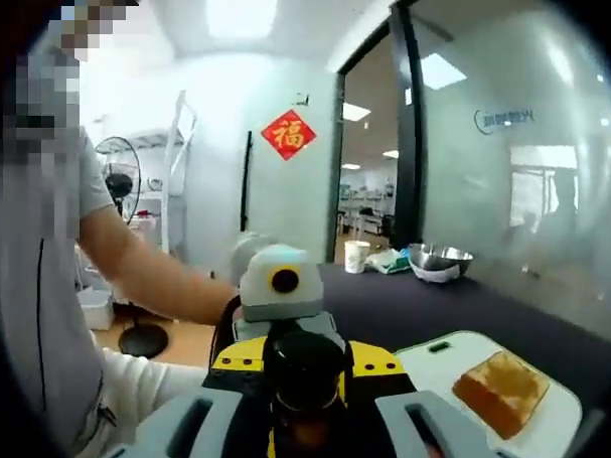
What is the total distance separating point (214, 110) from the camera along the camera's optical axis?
147.9cm

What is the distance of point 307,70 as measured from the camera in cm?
154.6

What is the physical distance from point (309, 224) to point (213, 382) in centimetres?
167.4

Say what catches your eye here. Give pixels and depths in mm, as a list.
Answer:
- black cap [301, 367]: 78 mm

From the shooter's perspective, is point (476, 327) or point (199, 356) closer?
point (476, 327)

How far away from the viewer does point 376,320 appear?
32.5 cm

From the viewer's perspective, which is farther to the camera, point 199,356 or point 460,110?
point 199,356

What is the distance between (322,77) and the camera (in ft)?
5.17

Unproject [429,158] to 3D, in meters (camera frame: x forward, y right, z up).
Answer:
(0.755, 0.518, 0.305)

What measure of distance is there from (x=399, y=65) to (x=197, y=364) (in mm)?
2031

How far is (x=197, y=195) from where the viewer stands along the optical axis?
1.55 m

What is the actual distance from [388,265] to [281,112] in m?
1.52

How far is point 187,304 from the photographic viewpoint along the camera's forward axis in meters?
0.25

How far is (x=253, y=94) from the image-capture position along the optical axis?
1509 millimetres

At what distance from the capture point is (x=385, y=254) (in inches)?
26.96

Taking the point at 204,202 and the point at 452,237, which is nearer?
the point at 452,237

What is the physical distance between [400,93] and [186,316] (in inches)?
45.67

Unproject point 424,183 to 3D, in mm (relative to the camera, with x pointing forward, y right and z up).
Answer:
(795, 505, 200)
